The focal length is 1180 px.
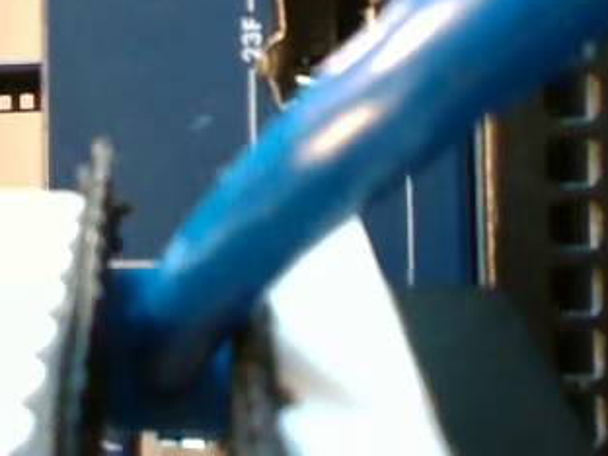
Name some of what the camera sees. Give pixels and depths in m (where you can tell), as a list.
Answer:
- cable [441,41]
- blue switch [147,2]: 0.141 m

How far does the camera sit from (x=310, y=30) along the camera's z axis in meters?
0.139

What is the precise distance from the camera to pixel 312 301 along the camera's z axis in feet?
0.305

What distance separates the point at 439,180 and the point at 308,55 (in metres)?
0.021

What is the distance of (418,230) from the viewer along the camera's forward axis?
0.143 m

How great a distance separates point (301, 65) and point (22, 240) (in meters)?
0.051

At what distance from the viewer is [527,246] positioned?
12.9 cm

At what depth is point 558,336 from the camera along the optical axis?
0.128 m

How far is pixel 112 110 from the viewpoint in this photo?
14.0cm

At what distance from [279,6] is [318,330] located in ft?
0.199

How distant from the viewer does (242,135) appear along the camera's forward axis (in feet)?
0.457

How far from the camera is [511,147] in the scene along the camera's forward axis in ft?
0.427

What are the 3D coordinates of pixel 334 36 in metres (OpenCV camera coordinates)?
(0.003, -0.022, 0.139)

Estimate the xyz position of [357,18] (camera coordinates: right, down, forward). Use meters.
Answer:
(0.006, -0.024, 0.139)
